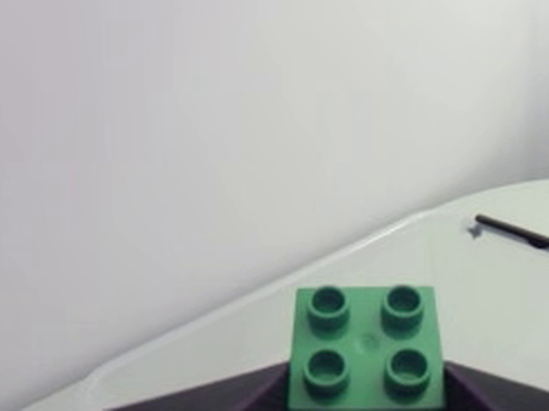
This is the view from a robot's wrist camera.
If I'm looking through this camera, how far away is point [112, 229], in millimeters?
About 519 millimeters.

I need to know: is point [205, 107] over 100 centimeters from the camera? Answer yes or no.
no

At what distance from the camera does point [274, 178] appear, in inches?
Looks like 24.4 inches.

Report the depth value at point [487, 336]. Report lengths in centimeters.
Roughly 34.1 centimeters from the viewpoint.

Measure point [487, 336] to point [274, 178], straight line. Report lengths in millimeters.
They're about 345 millimeters apart.

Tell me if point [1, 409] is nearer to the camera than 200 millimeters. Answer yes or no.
no

